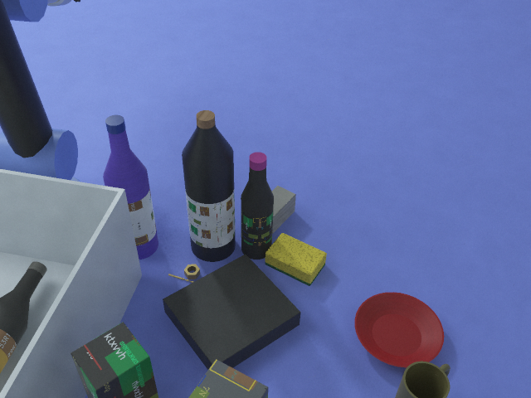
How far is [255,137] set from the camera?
139.1 cm

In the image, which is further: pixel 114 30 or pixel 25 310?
pixel 114 30

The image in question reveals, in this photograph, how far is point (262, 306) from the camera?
3.215 ft

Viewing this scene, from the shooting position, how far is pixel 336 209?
1215 millimetres

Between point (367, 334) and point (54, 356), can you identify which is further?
point (367, 334)

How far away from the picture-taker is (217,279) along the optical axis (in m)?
1.020

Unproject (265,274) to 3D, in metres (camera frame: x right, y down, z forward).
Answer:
(0.001, 0.144, 1.081)

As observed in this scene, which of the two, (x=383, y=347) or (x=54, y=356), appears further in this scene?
(x=383, y=347)

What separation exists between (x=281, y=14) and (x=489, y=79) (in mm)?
689

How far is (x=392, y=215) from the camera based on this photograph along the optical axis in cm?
120.4

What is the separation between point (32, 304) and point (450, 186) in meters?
0.894

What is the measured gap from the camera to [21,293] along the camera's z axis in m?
0.967

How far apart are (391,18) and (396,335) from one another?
1225 mm

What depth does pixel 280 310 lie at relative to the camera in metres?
0.975

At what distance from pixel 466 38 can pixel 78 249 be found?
1.355 meters

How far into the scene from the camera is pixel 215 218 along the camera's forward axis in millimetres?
1021

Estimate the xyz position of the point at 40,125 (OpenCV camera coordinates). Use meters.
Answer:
(-0.402, -0.131, 1.019)
